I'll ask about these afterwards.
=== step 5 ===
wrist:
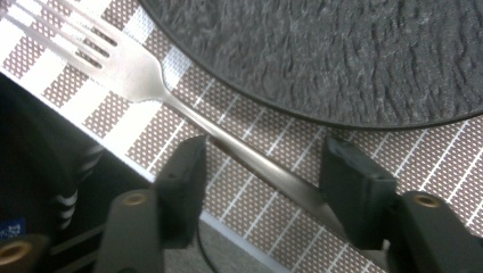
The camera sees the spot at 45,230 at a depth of 240 millimetres.
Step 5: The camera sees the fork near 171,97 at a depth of 109 millimetres.
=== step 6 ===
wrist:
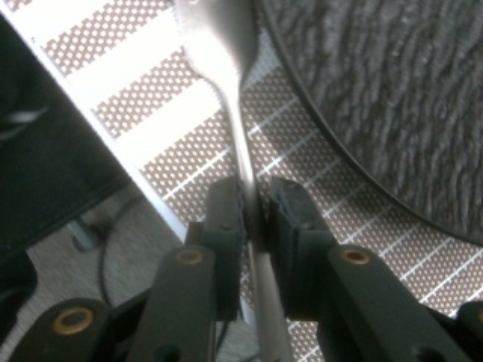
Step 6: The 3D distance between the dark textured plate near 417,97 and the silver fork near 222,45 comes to 62 millimetres.
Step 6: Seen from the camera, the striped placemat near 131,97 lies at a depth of 101 millimetres.
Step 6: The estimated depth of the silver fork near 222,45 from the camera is 84 millimetres.
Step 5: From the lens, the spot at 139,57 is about 109 millimetres away.
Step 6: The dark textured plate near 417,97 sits 103 millimetres from the camera.
